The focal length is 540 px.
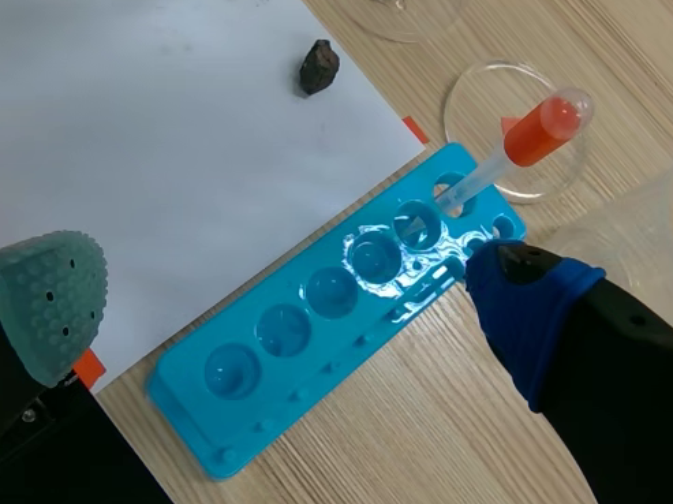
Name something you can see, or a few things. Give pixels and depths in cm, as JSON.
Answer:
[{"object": "blue rack", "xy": [344, 316], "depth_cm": 19.7}]

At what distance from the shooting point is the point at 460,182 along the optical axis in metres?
0.204

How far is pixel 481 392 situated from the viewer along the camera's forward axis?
0.914 feet

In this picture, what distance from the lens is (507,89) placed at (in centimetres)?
33.2

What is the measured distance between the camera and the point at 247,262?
0.265 meters

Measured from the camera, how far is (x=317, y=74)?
0.928 ft

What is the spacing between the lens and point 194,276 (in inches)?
10.10

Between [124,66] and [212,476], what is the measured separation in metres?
0.206

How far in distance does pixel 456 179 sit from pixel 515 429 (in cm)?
14.2

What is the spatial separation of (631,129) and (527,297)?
311 mm

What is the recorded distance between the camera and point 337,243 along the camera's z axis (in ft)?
0.655

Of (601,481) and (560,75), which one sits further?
(560,75)

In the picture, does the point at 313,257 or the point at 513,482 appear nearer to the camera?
the point at 313,257

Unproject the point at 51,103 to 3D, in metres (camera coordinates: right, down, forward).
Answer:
(-0.141, -0.073, 0.260)

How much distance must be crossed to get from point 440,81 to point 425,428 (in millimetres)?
200

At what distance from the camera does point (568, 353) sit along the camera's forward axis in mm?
93

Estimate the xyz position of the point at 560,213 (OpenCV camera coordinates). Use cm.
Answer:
(13.4, -2.3, 31.9)

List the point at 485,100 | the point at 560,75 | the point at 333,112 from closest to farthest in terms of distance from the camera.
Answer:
the point at 333,112 < the point at 485,100 < the point at 560,75
